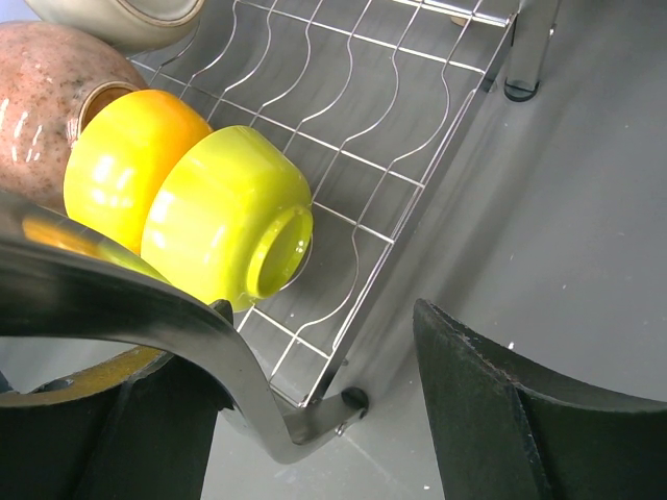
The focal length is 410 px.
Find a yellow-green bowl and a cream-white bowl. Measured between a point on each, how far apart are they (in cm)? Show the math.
Yellow-green bowl: pixel (227, 231), depth ≈ 19.2 cm
Cream-white bowl: pixel (136, 26), depth ≈ 27.7 cm
Gap in the image plane ≈ 16.9 cm
Depth gap = 27.7 - 19.2 = 8.5 cm
Distance = sqrt(gap in the image plane^2 + depth gap^2) = sqrt(16.9^2 + 8.5^2) = 18.9 cm
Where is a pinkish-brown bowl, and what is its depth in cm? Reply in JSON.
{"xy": [60, 73], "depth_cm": 23.6}
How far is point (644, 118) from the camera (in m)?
0.269
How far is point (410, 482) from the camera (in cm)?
26.5
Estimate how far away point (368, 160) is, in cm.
32.1
